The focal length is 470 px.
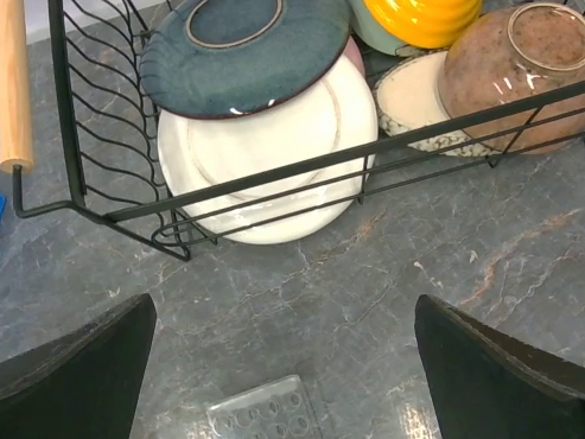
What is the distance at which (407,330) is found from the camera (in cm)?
39.0

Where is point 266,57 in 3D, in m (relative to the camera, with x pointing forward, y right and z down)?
(0.402, -0.022, -0.138)

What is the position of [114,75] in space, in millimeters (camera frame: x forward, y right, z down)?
(525, -201, -162)

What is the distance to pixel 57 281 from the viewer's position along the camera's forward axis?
44.9 centimetres

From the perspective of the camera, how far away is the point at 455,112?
15.33 inches

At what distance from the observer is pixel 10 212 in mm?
484

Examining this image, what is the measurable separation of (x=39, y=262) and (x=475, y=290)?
41.5cm

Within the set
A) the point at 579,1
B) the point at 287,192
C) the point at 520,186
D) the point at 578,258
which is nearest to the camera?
the point at 287,192

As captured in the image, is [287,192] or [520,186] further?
[520,186]

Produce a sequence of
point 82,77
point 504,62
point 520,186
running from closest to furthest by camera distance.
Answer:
point 504,62 < point 520,186 < point 82,77

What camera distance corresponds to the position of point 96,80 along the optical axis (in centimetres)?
52.7

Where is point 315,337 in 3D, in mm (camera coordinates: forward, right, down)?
(398, 20, 103)

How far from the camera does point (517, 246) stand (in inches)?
15.83

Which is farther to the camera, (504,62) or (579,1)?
(579,1)

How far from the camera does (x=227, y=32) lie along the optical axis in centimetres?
42.5

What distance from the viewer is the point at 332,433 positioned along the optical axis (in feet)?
1.22

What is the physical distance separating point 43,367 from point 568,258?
41.7cm

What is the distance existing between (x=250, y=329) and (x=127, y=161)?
22.1cm

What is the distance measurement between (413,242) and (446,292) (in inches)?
2.04

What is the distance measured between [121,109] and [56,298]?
0.21 metres

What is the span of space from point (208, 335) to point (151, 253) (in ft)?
0.33

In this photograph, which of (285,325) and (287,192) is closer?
(287,192)

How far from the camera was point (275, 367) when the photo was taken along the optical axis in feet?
1.29
